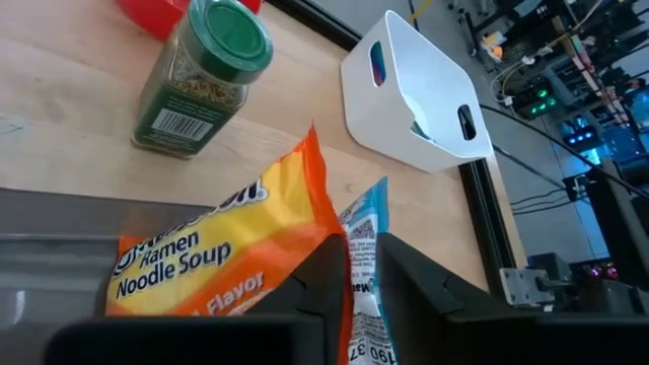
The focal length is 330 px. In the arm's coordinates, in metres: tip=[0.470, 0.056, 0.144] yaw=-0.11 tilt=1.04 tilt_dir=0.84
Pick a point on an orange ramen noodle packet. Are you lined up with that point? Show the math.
Orange ramen noodle packet: pixel (212, 252)
Going straight down, the gripper lands at: (183, 286)
Gap right in the picture: about -0.025 m, ignoring height (the point only appears right of the landing spot because of the viewpoint)
Gap up in the picture: about 0.001 m
Picture right, in the arm's axes = (cos(yaw), sin(yaw)) = (cos(-0.11), sin(-0.11)) = (0.994, -0.110)
Picture up, in the arm's axes = (-sin(yaw), cos(yaw)) = (0.110, 0.994)
Move = gap right * picture right + gap up * picture up = -0.025 * (0.994, -0.110) + 0.001 * (0.110, 0.994) = (-0.025, 0.004) m
New position = tip + move = (0.470, 0.056) + (-0.025, 0.004) = (0.445, 0.060) m
Distance to move = sqrt((-0.025)^2 + 0.004^2) = 0.025 m
Lined up (within 0.02 m)? 0.025 >= 0.02, so no
